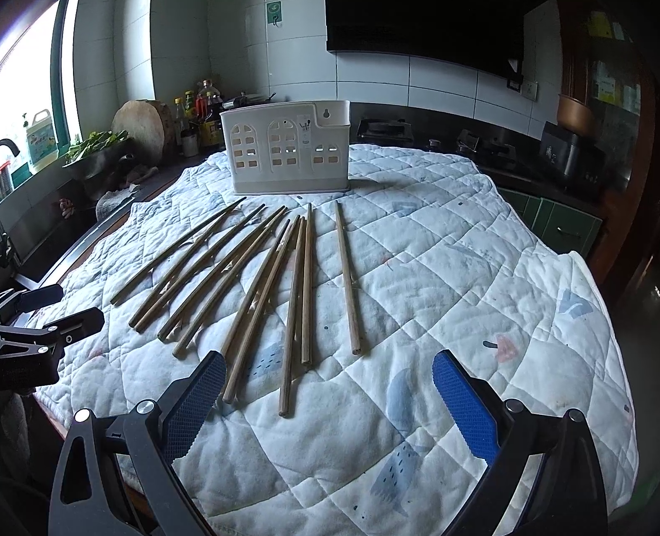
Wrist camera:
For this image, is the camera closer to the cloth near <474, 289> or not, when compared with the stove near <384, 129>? Yes
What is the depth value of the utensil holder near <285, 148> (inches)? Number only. 13.5
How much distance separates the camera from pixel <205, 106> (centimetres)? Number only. 74.8
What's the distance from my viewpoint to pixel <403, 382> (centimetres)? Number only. 15.3
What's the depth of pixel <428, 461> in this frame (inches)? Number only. 4.3
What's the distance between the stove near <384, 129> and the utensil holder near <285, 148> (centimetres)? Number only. 64.0
